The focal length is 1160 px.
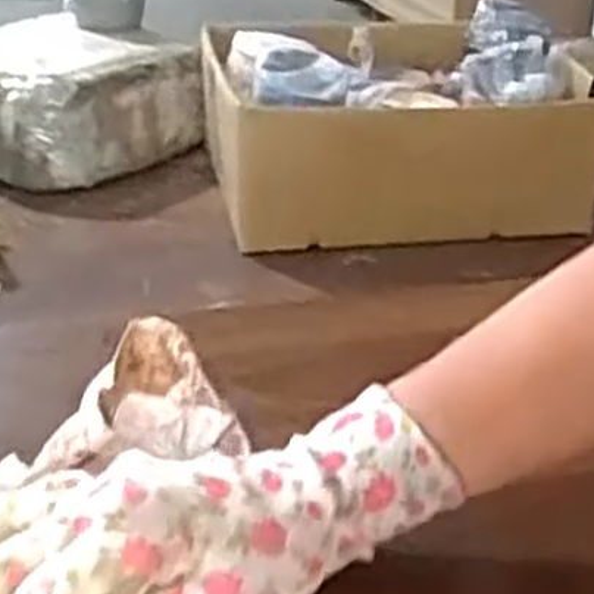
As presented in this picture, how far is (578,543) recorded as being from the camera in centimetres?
44.6

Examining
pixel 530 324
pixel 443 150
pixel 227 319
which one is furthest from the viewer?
pixel 443 150

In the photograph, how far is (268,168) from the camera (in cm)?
88.8

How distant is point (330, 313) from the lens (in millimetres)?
596

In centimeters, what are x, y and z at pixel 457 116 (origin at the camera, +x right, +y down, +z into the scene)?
(12.4, -13.9, 88.7)

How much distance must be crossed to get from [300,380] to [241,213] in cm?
37.2

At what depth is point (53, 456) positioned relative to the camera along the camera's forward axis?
0.444m

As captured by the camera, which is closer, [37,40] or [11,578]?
[11,578]

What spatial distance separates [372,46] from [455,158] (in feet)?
0.730

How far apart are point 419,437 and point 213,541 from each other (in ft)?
0.254

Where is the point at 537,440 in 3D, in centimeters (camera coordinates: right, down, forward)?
(8.4, 5.0, 40.2)

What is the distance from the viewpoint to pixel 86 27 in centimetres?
112.0

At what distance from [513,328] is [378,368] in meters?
0.165

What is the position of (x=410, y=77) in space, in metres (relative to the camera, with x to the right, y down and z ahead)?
(0.110, -0.212, 1.111)

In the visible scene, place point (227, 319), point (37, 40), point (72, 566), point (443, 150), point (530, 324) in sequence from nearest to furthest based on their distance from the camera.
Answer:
1. point (72, 566)
2. point (530, 324)
3. point (227, 319)
4. point (443, 150)
5. point (37, 40)

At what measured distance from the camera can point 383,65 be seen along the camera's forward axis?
1101 mm

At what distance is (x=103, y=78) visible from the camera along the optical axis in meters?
0.994

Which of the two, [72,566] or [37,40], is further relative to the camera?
[37,40]

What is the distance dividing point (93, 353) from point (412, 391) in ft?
0.689

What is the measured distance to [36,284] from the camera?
871mm

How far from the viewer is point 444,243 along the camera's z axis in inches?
37.44

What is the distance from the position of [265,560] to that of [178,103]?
761mm

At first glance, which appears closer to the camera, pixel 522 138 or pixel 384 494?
pixel 384 494
